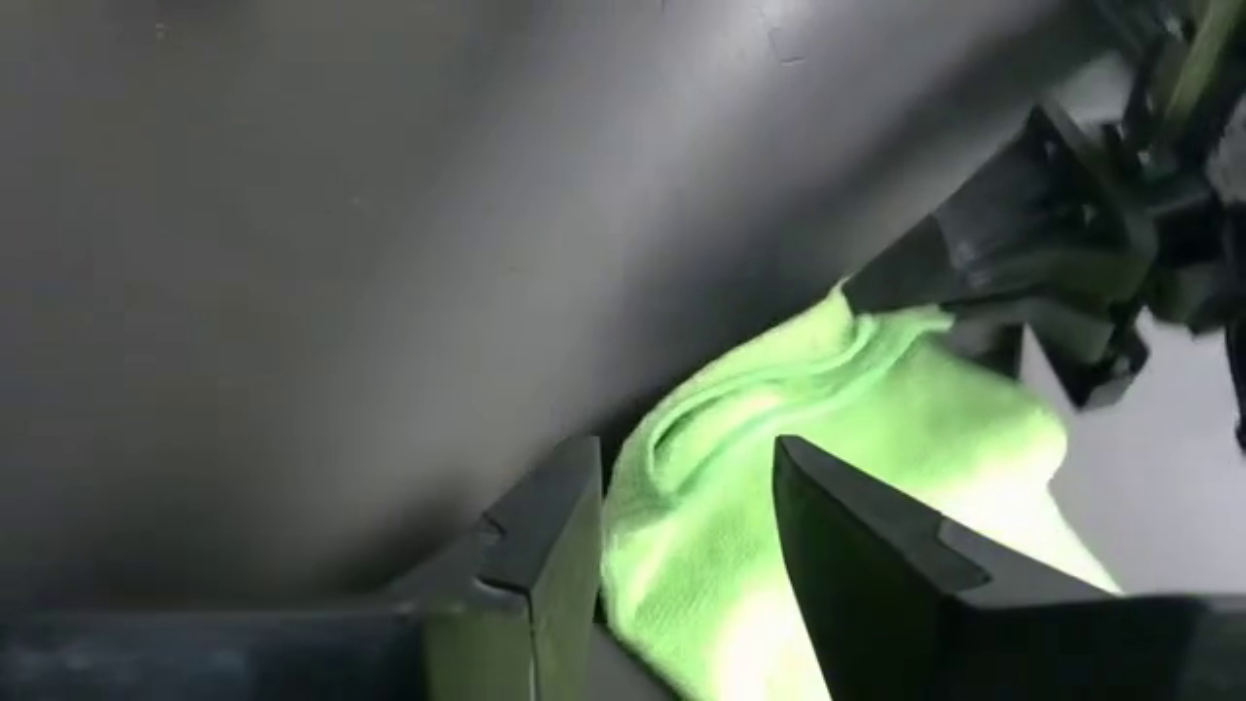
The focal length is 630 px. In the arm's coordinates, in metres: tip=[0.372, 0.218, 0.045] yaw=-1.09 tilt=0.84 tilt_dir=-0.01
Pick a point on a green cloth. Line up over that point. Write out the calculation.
Green cloth: pixel (842, 380)
Spot straight below the gripper: (577, 494)
Gap right in the image ≈ 0.083 m
Gap up in the image ≈ 0.039 m
Image right, in the arm's axes = (cos(yaw), sin(yaw)) = (cos(-1.09), sin(-1.09)) = (0.462, -0.887)
Image up, in the arm's axes = (-sin(yaw), cos(yaw)) = (0.887, 0.462)
Move = gap right × image right + gap up × image up = 0.083 × (0.462, -0.887) + 0.039 × (0.887, 0.462) = (0.073, -0.056) m
Goal = tip + move = (0.372, 0.218) + (0.073, -0.056) = (0.445, 0.162) m
Distance to move = √(0.073² + (-0.056)²) = 0.092 m
Already lined up (within 0.02 m)? 0.092 ≥ 0.02, so no
